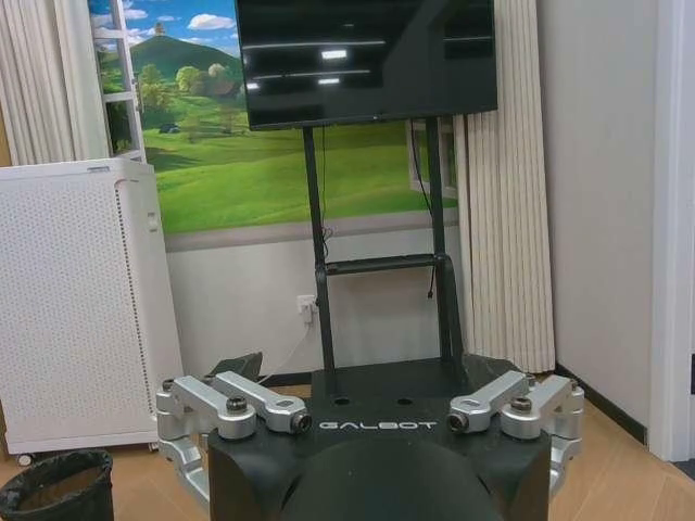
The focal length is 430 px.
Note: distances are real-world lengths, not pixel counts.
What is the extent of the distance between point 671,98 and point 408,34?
88.2 cm

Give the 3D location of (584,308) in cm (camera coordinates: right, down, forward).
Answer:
(95.0, 17.8, 165.5)

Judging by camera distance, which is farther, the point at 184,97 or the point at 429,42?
the point at 184,97

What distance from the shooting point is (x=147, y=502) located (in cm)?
131.4

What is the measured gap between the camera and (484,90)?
1636mm

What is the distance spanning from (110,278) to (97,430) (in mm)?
569

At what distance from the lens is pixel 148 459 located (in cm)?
153.2

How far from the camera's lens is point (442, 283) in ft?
6.166

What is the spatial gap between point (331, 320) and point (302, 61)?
1.118 meters

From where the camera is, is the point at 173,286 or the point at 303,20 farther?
the point at 173,286

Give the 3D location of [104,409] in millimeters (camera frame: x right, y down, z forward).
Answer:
(-852, 527, 1520)

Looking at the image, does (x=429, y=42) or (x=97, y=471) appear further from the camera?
(x=429, y=42)

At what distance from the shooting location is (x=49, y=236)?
1425mm

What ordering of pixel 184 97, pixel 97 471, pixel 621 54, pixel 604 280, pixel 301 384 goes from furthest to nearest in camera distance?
pixel 301 384 → pixel 184 97 → pixel 604 280 → pixel 621 54 → pixel 97 471

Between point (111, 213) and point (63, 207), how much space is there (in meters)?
0.159

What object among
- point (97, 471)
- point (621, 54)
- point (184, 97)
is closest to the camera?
point (97, 471)

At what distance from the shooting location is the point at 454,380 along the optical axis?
176.3 cm

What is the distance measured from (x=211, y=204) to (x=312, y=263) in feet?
1.741

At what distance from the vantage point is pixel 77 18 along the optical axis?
5.642 feet

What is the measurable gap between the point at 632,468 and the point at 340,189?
4.778ft

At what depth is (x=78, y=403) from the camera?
1.515 meters

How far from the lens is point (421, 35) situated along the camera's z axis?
62.60 inches

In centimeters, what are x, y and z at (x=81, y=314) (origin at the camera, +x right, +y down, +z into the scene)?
(-90.0, 17.6, 146.7)
